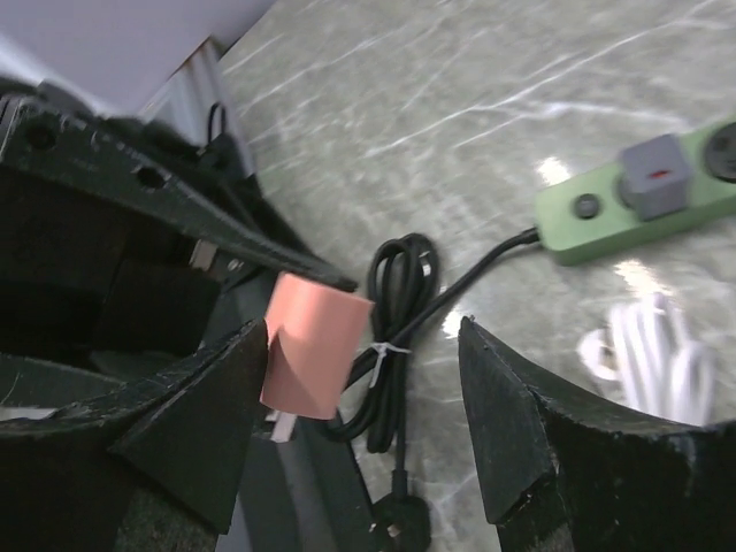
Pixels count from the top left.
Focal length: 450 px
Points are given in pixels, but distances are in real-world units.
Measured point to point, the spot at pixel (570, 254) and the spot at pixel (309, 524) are 27.3 cm apart.
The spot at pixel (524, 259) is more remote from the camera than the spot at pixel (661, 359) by 9.2 cm.
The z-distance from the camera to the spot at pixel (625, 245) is 27.8 cm.
